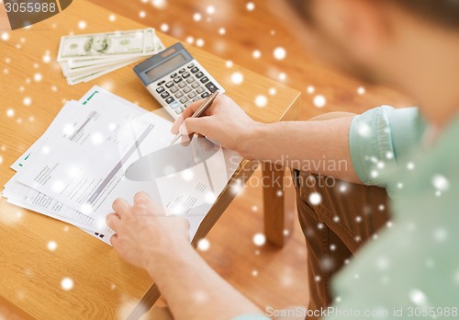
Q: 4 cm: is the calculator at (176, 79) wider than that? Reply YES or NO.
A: YES
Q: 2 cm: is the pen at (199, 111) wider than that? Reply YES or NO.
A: NO
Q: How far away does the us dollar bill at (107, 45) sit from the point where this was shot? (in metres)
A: 1.322 m
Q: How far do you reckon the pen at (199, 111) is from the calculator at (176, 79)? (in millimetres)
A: 92 mm
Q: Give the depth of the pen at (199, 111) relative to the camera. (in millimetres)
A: 1216 mm
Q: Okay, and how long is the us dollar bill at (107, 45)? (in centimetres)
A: 15.3 cm
